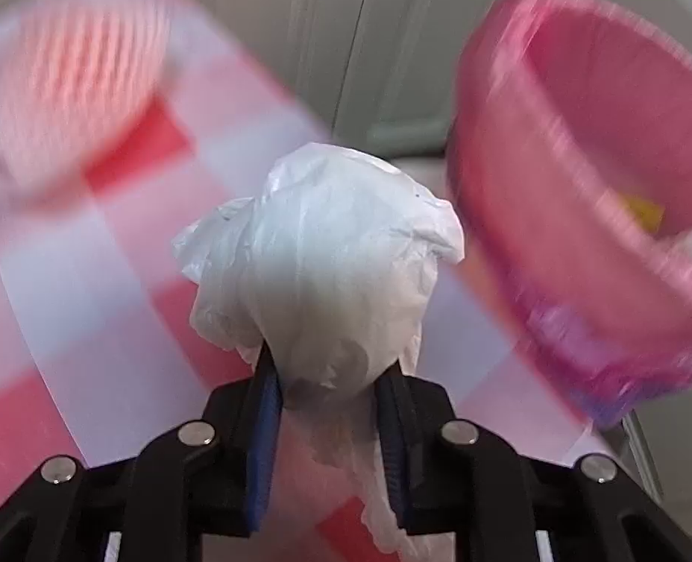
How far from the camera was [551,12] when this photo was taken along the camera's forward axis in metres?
0.22

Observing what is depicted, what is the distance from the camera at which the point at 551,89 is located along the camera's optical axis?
29.9 cm

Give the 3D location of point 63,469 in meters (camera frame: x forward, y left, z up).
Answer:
(0.067, 0.050, -0.036)

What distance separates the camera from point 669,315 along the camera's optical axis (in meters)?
0.15

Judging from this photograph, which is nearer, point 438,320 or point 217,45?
point 438,320

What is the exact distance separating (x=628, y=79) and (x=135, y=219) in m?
0.35

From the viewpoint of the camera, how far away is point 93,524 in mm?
66

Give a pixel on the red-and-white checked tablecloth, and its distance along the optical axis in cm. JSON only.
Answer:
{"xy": [48, 282], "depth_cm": 17.1}

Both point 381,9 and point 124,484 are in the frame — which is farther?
point 381,9

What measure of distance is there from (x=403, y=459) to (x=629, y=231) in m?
0.13

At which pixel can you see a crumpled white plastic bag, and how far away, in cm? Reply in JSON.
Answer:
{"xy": [324, 259], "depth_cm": 10.4}

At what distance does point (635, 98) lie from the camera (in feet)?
0.95

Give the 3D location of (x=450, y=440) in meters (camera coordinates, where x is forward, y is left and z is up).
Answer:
(0.080, -0.019, -0.030)

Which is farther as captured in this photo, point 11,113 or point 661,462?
point 661,462

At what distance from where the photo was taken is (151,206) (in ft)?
0.65

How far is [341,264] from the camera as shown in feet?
0.34

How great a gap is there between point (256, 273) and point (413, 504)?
0.07m

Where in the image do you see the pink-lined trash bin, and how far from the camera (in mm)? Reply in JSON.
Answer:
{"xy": [615, 207], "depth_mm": 151}

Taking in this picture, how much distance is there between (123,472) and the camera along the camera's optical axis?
74 mm

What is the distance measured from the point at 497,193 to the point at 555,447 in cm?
12.1
